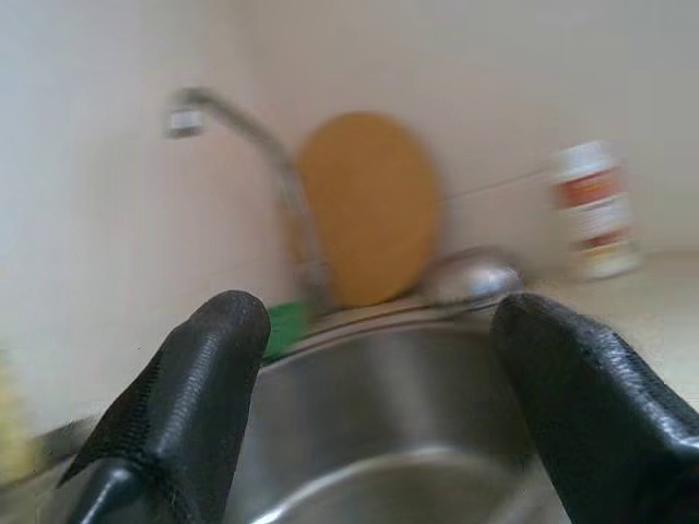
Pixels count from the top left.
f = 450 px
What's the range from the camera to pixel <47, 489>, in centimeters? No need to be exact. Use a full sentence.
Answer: The distance from the camera to pixel <47, 489> is 38 centimeters.
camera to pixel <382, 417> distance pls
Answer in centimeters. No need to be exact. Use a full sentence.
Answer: The z-distance from the camera to pixel <382, 417> is 54 centimeters.
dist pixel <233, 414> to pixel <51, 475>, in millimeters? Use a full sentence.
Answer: The actual distance between pixel <233, 414> and pixel <51, 475> is close to 443 millimeters.
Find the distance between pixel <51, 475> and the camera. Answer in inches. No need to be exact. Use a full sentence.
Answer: The camera sees pixel <51, 475> at a depth of 16 inches.
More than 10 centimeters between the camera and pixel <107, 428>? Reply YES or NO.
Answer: NO.
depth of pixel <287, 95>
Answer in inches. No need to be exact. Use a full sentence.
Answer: Pixel <287, 95> lies at roughly 30 inches from the camera.
